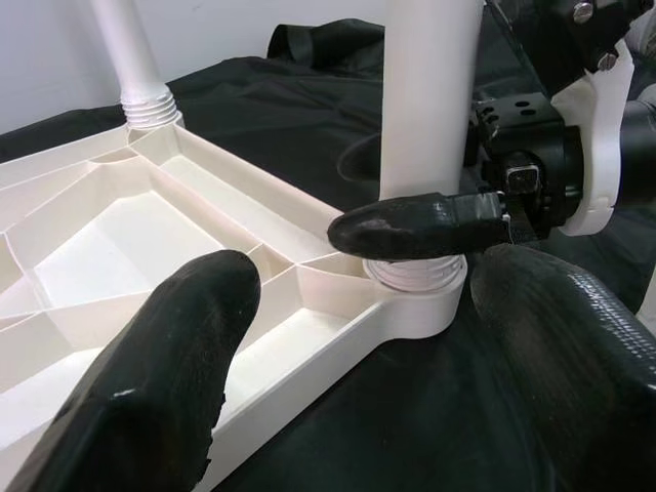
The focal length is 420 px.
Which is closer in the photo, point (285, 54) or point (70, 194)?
point (70, 194)

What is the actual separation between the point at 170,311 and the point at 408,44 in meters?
0.146

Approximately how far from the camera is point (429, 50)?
16.2cm

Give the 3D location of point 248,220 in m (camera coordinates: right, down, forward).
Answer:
(-0.059, -0.019, 0.299)

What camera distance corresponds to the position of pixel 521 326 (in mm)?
77

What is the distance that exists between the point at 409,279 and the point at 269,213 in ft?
0.458

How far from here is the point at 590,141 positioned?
6.17 inches

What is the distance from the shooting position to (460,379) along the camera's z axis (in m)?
0.196

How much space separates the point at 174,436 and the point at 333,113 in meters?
0.421

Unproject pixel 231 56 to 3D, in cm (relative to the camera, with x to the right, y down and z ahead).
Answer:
(-15.0, -28.9, 61.7)

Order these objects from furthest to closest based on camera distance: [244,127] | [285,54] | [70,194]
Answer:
[285,54] > [244,127] > [70,194]

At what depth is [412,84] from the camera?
0.171 m

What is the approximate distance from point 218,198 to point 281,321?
0.467 feet

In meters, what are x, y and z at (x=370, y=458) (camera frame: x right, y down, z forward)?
(0.017, 0.090, 0.172)

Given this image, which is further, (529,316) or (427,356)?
(427,356)

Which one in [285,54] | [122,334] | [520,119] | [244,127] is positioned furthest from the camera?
[285,54]

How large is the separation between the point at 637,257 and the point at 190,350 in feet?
0.974

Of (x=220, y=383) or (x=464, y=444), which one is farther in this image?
(x=464, y=444)

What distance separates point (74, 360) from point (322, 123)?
312mm

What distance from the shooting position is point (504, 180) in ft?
0.560

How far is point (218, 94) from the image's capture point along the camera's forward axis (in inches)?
19.52

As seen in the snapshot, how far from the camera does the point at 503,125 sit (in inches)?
6.80

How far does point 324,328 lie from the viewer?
22.2cm
